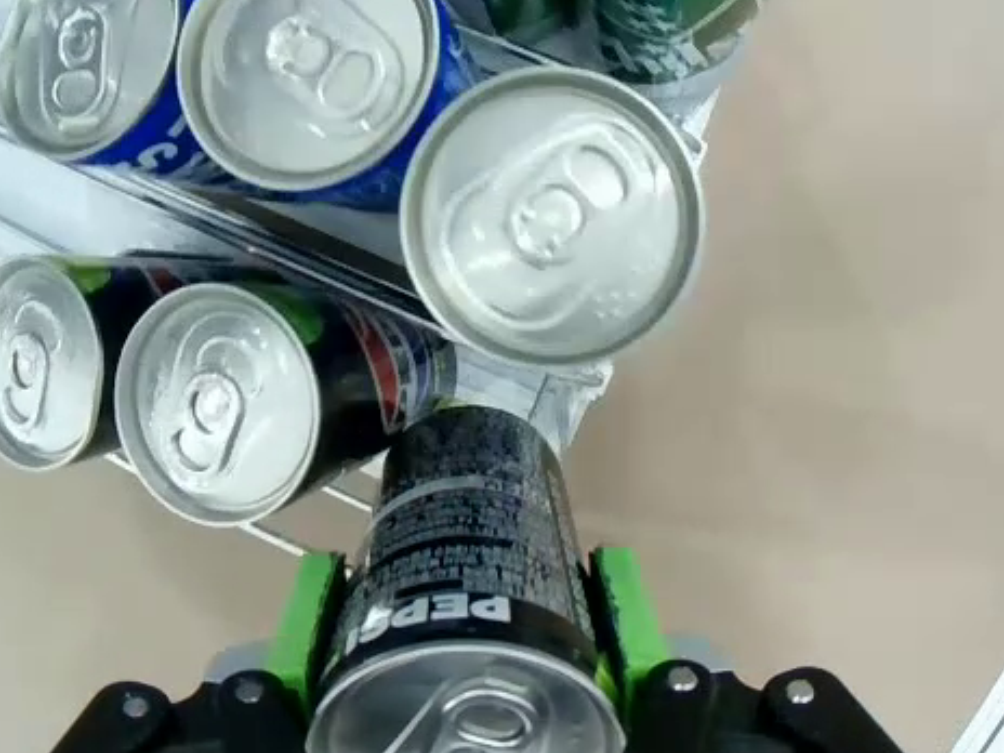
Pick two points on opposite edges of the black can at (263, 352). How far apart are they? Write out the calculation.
Real size ~ 4.7 cm
Endpoints: (226, 285), (330, 474)
Size in pixels = sqrt((330 - 226)**2 + (474 - 285)**2) = 216 px
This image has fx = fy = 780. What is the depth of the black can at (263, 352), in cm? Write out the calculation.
Distance from the camera = focal length * real size / size in pixels = 780 * 4.7 / 216 = 17.0 cm
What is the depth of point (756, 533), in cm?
27.1
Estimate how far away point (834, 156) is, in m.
0.25
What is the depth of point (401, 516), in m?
0.14
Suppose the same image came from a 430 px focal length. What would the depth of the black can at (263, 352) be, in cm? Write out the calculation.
Distance from the camera = focal length * real size / size in pixels = 430 * 4.7 / 216 = 9.4 cm
